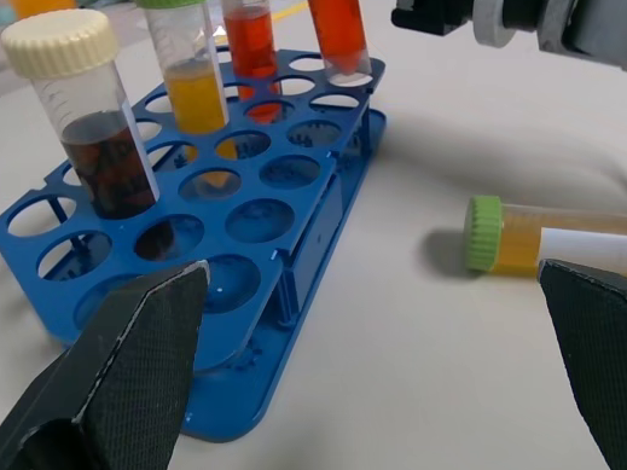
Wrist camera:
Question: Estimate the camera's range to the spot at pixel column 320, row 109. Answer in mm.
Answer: 278 millimeters

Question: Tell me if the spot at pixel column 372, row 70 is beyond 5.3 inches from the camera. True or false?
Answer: True

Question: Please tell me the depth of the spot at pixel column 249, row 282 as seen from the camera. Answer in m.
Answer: 0.180 meters

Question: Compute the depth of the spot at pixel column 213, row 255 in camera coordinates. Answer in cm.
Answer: 18.3 centimeters

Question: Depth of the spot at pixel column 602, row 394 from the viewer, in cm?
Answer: 7.8 centimeters

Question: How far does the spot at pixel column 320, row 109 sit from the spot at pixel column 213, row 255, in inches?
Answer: 5.2 inches

